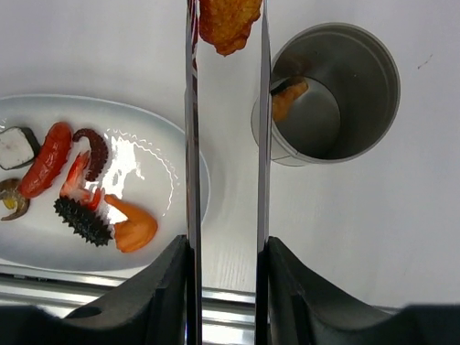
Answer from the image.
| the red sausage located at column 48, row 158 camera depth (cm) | 39.5 |
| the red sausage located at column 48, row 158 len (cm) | 9.4 |
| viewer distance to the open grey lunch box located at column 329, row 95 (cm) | 42.0 |
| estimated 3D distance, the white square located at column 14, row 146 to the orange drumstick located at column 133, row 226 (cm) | 15.7 |
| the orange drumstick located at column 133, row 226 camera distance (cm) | 40.3 |
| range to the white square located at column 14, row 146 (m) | 0.393 |
